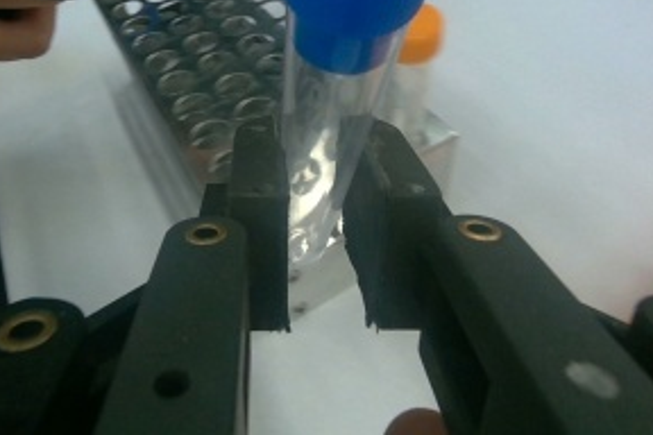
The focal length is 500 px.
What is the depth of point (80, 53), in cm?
42.0
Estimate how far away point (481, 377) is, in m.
0.06
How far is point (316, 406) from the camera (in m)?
0.21
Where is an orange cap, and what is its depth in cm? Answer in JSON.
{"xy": [427, 26], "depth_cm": 16.3}
